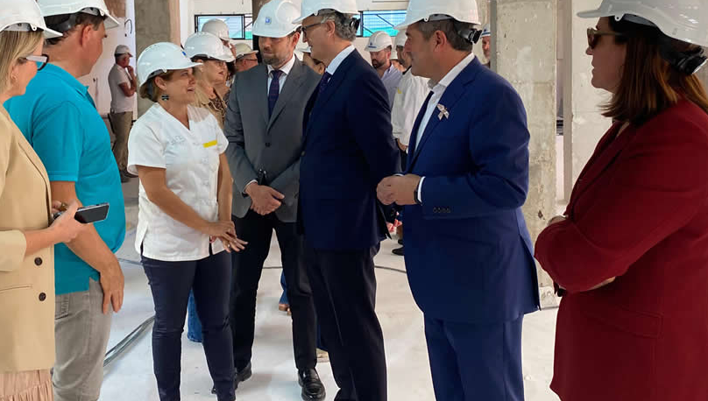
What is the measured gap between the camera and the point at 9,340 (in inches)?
84.0

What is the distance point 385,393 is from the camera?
3463 mm

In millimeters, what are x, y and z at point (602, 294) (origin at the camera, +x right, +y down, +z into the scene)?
(565, 215, 1923)

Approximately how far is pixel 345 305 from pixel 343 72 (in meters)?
0.96

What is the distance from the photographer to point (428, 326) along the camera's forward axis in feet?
9.42

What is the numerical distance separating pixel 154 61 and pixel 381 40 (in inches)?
205

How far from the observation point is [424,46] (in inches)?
110

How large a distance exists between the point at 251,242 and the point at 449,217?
2.01m

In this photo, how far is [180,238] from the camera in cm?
356

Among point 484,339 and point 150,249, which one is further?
point 150,249

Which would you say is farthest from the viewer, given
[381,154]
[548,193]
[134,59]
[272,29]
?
[134,59]

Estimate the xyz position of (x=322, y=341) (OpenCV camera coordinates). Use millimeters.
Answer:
(-175, 764, 4492)

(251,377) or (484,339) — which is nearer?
(484,339)

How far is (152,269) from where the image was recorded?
3.58 metres

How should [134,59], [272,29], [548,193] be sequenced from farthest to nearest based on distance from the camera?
[134,59] → [548,193] → [272,29]

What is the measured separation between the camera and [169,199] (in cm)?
353

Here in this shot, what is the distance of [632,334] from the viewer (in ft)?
6.09

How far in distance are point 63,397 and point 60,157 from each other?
34.9 inches

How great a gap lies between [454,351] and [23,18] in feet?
5.60

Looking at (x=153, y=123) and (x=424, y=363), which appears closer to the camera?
(x=153, y=123)

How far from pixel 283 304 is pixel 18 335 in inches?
148

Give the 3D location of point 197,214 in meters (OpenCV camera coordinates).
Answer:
(-0.69, 0.06, 3.61)

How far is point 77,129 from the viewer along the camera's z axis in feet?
8.78
